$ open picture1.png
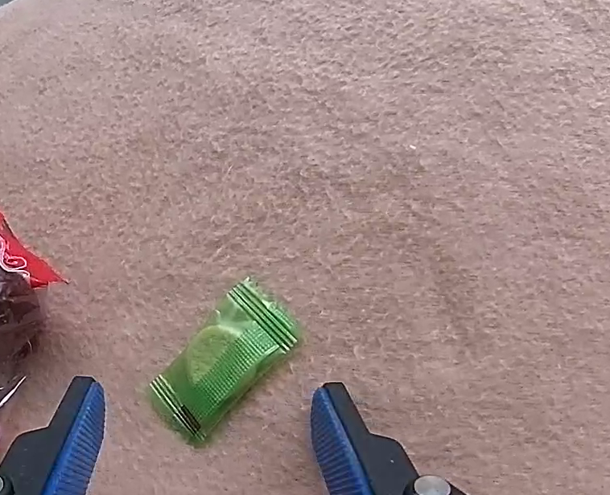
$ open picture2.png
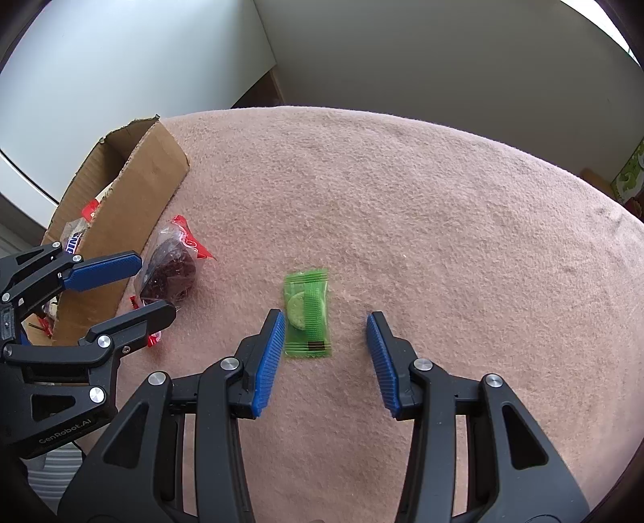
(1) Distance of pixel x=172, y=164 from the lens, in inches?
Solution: around 7.1 inches
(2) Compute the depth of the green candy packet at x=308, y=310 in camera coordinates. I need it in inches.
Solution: around 5.1 inches
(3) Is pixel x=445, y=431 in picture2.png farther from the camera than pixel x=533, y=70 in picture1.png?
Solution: no
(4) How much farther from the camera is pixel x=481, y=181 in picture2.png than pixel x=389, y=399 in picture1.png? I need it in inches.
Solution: 0.9 inches
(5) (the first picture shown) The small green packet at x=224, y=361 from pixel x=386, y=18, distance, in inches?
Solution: around 4.6 inches
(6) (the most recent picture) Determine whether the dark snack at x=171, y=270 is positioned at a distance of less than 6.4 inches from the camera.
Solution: yes
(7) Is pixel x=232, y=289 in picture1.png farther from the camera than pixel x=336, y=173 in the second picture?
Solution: no
